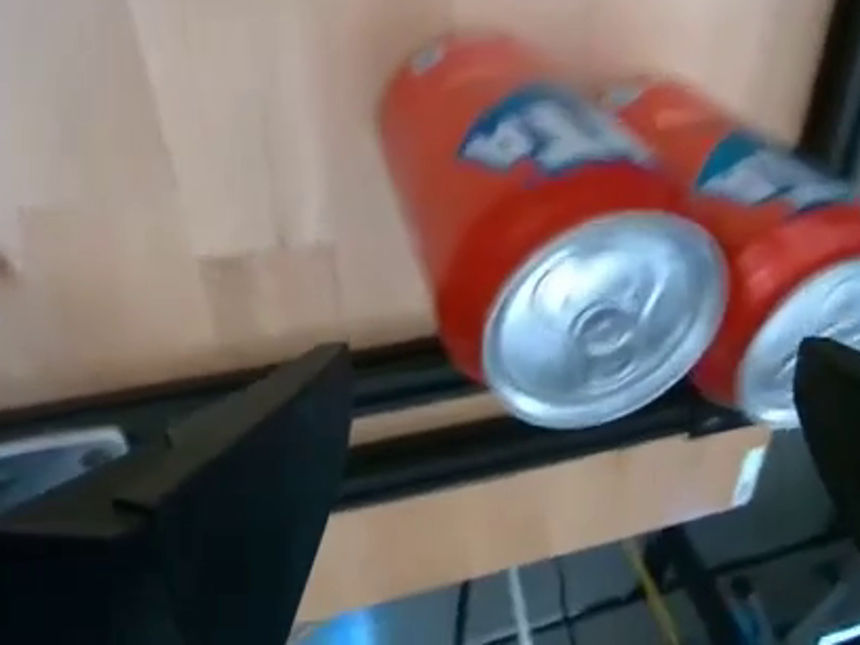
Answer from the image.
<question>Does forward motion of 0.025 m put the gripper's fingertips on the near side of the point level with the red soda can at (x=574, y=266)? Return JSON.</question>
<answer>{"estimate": true}</answer>
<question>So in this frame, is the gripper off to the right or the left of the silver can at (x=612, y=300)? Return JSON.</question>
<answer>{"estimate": "left"}</answer>
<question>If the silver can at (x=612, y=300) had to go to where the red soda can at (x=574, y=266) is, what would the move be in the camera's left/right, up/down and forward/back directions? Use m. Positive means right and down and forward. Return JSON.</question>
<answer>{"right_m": -0.010, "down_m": -0.008, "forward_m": -0.009}</answer>
